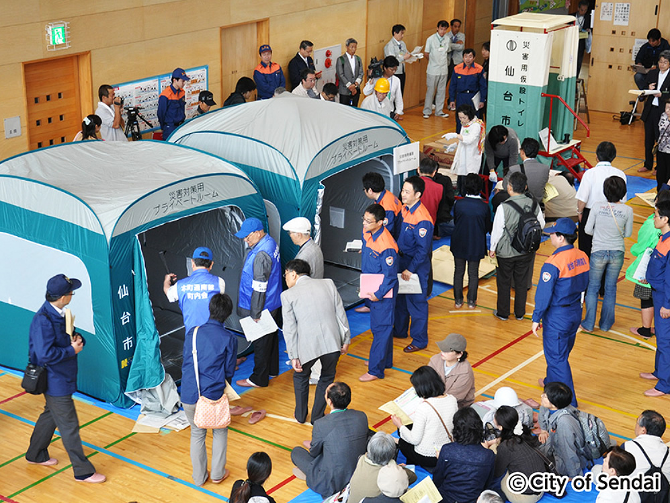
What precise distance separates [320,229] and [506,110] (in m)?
5.56

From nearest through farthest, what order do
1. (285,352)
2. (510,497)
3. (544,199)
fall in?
1. (510,497)
2. (285,352)
3. (544,199)

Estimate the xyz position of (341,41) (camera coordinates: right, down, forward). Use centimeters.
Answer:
(14, -427, 1778)

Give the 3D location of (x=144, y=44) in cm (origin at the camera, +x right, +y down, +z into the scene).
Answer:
(-292, -319, 1343)

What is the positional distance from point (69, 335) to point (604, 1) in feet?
52.1

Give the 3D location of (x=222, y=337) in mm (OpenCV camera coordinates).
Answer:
(-878, 667, 6797)

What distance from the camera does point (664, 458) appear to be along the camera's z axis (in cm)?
648

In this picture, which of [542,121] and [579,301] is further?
[542,121]

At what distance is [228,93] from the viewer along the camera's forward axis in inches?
610

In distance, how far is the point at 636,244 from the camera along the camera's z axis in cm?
958

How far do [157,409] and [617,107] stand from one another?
48.4 feet

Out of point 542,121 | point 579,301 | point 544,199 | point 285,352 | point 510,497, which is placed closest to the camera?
point 510,497

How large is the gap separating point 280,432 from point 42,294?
2.70 m

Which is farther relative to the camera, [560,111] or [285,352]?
[560,111]

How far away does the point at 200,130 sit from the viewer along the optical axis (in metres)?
10.5

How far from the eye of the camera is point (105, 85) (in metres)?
12.6

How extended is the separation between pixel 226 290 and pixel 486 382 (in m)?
3.06

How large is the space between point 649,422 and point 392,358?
3366 mm

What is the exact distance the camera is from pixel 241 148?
398 inches

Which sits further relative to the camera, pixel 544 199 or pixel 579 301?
pixel 544 199

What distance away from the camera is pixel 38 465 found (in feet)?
24.7

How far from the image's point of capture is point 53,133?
12.7 metres

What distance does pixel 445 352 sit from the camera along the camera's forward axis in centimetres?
749
